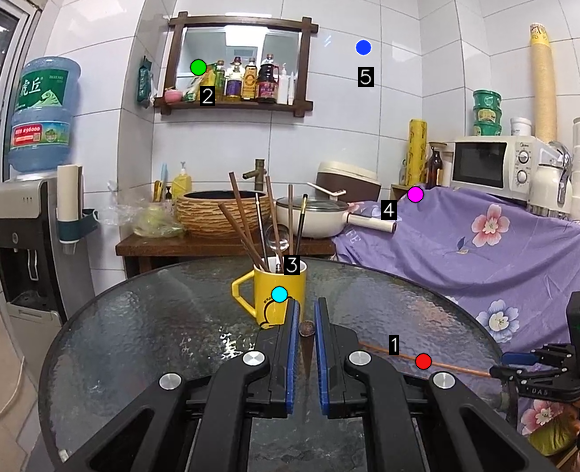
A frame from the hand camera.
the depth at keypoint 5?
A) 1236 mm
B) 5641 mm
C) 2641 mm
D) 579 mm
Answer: A
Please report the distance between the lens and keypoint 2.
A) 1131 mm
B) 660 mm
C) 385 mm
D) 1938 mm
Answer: A
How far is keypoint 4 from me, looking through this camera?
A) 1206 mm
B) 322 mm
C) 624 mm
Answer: A
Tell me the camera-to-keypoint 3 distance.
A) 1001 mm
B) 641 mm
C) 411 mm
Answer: C
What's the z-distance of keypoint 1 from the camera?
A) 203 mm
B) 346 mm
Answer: B
